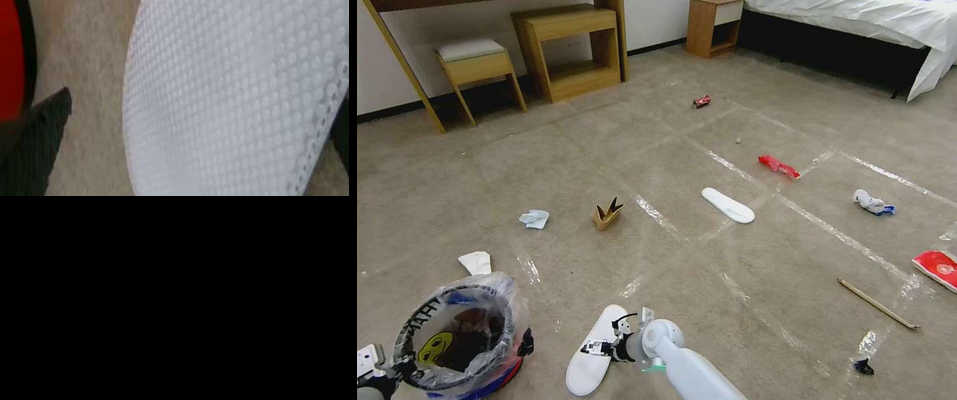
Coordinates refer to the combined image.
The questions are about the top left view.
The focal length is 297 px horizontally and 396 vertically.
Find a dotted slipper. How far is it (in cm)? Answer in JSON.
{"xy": [253, 63], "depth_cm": 12.4}
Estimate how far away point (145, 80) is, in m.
0.175
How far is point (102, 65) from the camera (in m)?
0.217
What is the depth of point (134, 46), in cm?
17.9
